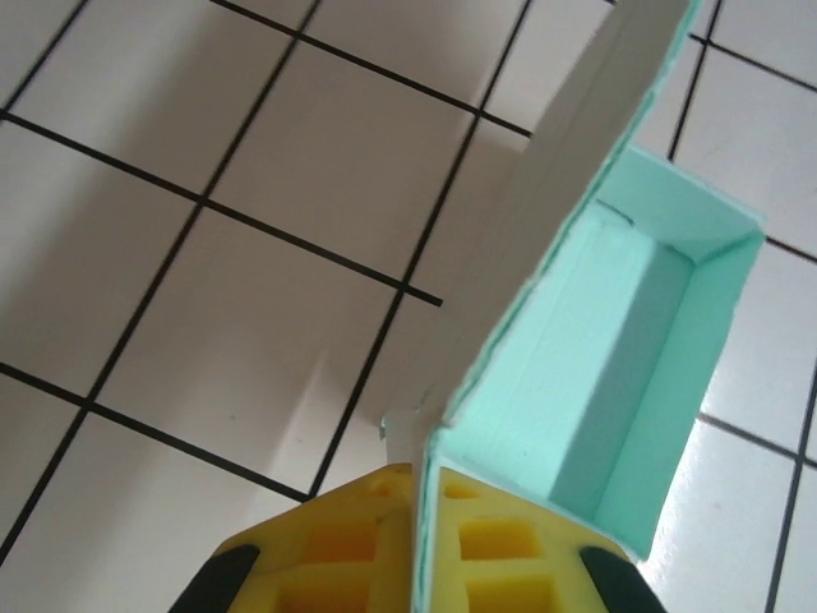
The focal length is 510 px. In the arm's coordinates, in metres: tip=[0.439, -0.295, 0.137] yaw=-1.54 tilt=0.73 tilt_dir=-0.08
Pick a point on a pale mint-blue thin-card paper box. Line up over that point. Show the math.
Pale mint-blue thin-card paper box: pixel (557, 382)
Spot straight below the gripper: (382, 467)
Error right in the image ≈ 0.078 m
Error up in the image ≈ 0.036 m
Image right, in the arm's axes = (cos(yaw), sin(yaw)) = (cos(-1.54), sin(-1.54)) = (0.031, -1.000)
Image up, in the arm's axes = (-sin(yaw), cos(yaw)) = (1.000, 0.031)
Move = error right · image right + error up · image up = 0.078 · (0.031, -1.000) + 0.036 · (1.000, 0.031) = (0.038, -0.077) m
New position = tip + move = (0.439, -0.295) + (0.038, -0.077) = (0.477, -0.372) m
Length of the move = √(0.038² + (-0.077)²) = 0.086 m
Already lined up (within 0.02 m)? 0.086 ≥ 0.02, so no
